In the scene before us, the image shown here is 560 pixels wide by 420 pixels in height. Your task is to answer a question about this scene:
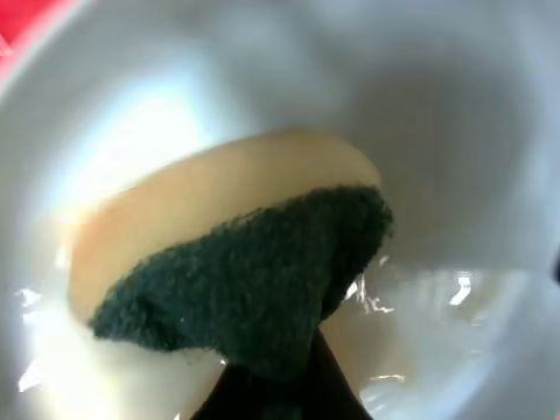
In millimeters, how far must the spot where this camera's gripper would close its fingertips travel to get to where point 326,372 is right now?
28

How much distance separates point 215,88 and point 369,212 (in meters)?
0.050

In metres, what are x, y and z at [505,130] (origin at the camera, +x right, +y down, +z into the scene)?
(0.063, -0.022, 0.103)

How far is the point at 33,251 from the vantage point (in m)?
0.078

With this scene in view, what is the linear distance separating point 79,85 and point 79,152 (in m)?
0.013

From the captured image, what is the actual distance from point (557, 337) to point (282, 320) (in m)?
0.124

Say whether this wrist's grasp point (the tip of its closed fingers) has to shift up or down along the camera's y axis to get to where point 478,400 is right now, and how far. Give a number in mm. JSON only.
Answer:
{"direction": "down", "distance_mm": 37}

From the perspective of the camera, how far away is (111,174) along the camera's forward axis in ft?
0.256

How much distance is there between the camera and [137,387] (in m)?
0.099

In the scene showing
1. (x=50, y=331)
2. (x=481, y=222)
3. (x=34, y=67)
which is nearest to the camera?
(x=34, y=67)

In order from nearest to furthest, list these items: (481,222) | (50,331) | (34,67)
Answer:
1. (34,67)
2. (50,331)
3. (481,222)

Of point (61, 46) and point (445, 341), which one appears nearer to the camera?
point (61, 46)

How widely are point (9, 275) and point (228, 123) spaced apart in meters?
0.055

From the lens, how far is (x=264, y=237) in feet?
0.269

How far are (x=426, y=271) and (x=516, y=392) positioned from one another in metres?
0.074

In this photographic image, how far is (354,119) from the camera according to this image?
8.9 centimetres

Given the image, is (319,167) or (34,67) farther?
(319,167)

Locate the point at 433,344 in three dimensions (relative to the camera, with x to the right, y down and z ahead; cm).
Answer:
(5.1, 4.5, 12.4)

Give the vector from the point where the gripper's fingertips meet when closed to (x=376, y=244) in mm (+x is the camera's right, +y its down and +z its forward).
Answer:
(26, -24, 9)

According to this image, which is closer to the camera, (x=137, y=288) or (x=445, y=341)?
(x=137, y=288)

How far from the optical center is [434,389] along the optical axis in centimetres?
13.2

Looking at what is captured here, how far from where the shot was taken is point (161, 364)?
0.097 metres

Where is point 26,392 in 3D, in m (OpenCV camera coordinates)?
(-0.058, 0.042, 0.087)

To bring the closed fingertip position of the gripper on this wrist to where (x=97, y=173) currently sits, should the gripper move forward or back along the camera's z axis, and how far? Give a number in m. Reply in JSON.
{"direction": "back", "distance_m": 0.018}

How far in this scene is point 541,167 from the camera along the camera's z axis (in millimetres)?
114

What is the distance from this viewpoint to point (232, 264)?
0.079 meters
